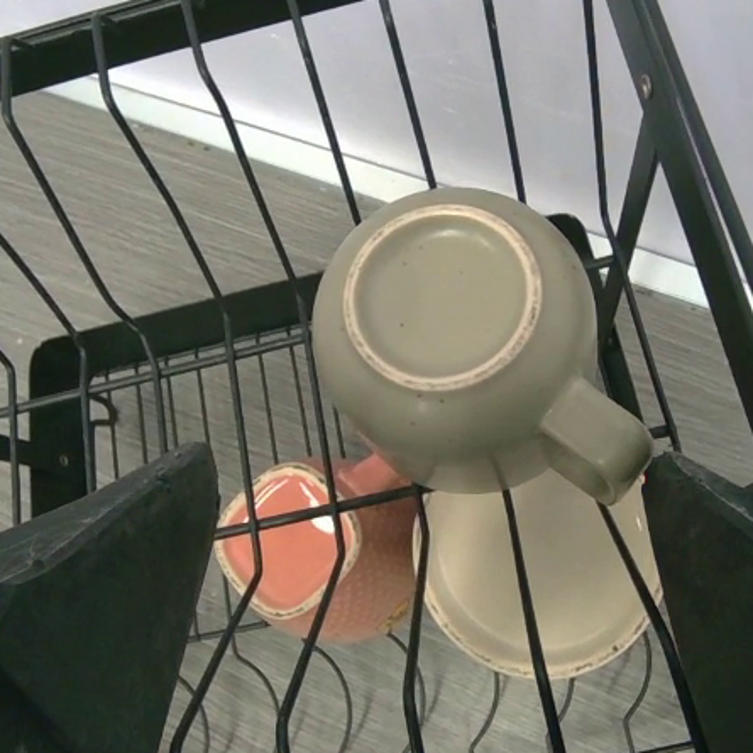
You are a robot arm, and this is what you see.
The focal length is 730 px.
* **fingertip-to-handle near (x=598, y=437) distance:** 4 cm
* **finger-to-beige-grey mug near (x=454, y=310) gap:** 3 cm
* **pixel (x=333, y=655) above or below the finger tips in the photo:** below
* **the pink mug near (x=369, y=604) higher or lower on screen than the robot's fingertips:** lower
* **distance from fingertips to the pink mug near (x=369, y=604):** 15 cm
